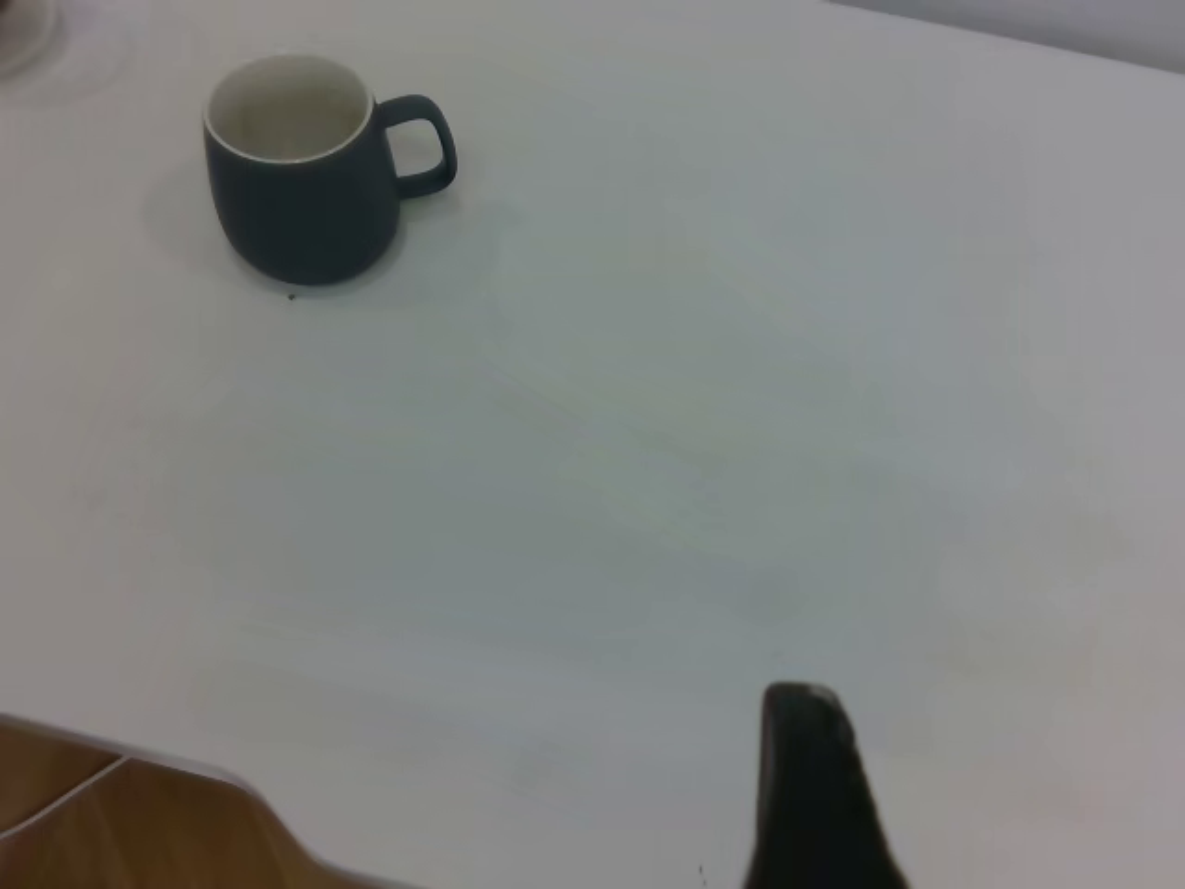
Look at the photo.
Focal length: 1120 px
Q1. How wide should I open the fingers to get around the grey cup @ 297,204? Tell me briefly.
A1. Something like 109 mm.

